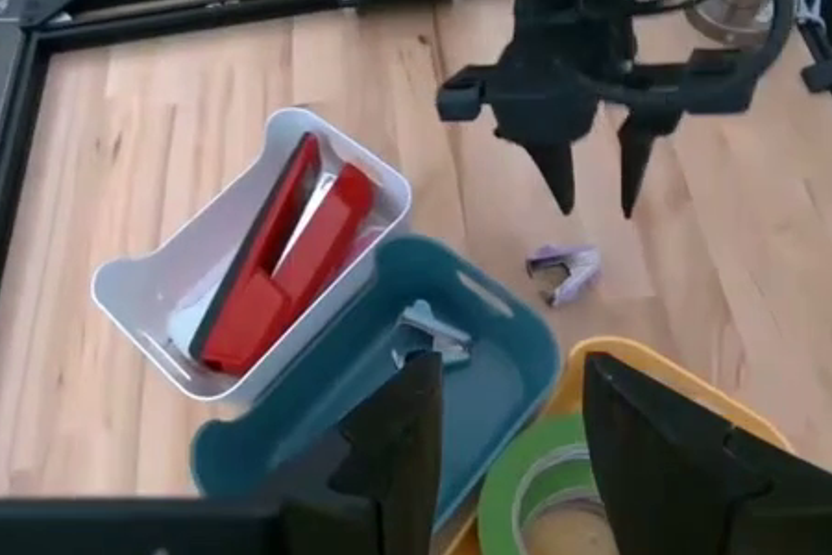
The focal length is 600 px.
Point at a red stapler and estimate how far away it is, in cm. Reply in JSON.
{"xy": [311, 217], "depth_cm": 41.9}
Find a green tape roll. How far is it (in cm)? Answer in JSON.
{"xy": [540, 485], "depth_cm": 33.9}
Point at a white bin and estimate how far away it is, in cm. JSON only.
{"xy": [146, 285], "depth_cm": 42.5}
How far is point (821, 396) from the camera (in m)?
0.415
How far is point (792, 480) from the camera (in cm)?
6.1
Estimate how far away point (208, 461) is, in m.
0.348
